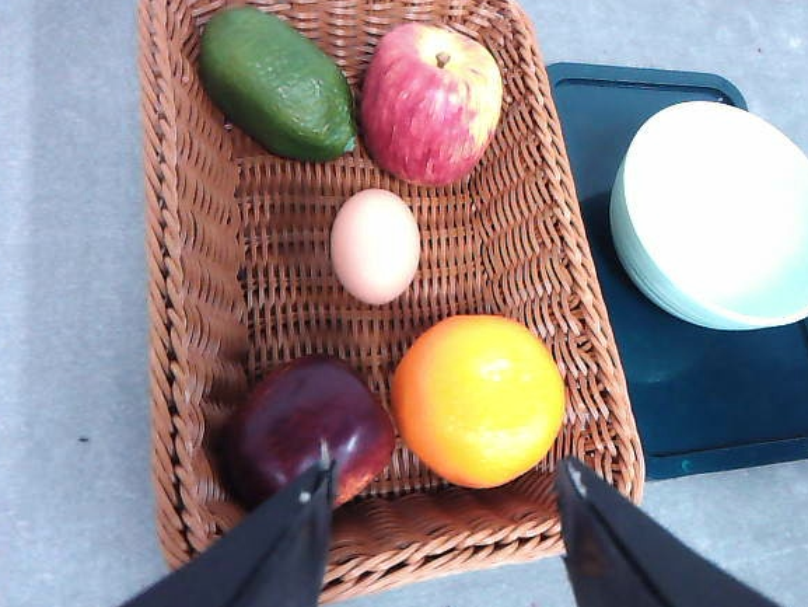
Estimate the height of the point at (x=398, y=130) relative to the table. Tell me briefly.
The point at (x=398, y=130) is 6.1 cm above the table.
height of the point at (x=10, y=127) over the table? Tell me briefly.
The point at (x=10, y=127) is 0.0 cm above the table.
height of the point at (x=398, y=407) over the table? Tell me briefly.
Relative to the table, the height of the point at (x=398, y=407) is 4.9 cm.
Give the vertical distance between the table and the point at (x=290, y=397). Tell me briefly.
Measured up from the table, the point at (x=290, y=397) is at 7.0 cm.
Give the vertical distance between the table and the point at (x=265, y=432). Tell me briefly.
Measured up from the table, the point at (x=265, y=432) is at 6.8 cm.
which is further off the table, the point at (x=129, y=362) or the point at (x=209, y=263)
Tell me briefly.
Of the point at (x=129, y=362) and the point at (x=209, y=263), the point at (x=209, y=263) is higher.
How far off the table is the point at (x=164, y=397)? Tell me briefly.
Relative to the table, the height of the point at (x=164, y=397) is 6.5 cm.
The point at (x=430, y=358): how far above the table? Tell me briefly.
Measured up from the table, the point at (x=430, y=358) is at 6.4 cm.
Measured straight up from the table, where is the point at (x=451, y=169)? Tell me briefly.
Relative to the table, the height of the point at (x=451, y=169) is 4.8 cm.
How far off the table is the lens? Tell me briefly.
The lens's height over the table is 31.7 cm.
